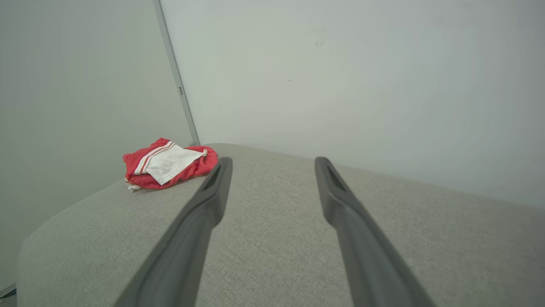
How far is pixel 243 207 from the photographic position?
341mm

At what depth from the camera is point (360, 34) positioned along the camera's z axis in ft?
1.60

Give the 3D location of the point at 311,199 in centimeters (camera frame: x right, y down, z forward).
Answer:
(6.6, 7.8, 33.8)

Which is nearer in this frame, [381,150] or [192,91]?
[381,150]

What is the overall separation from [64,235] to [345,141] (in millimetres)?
673

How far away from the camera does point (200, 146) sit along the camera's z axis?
21.99 inches

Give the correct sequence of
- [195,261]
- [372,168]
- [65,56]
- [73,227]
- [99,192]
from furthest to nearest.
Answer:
1. [65,56]
2. [372,168]
3. [99,192]
4. [73,227]
5. [195,261]

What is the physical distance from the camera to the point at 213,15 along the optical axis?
733 millimetres

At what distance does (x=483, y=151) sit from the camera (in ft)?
1.40

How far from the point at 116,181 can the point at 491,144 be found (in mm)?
1193

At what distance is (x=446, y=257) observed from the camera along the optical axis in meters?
0.22

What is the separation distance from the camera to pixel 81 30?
677mm

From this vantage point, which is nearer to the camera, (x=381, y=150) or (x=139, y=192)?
(x=139, y=192)

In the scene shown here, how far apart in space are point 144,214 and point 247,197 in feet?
0.61

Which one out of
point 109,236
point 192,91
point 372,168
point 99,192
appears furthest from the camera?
point 192,91

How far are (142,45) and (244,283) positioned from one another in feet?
3.20

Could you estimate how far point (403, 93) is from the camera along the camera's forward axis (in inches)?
18.91

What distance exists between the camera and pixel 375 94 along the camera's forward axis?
51.7cm

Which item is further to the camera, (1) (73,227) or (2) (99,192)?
(2) (99,192)

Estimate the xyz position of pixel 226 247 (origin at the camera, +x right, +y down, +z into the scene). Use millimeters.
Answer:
(-58, 126, 271)

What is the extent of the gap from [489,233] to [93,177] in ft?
3.58

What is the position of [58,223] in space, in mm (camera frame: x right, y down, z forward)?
(-425, 144, 395)

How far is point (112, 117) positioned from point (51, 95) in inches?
7.36
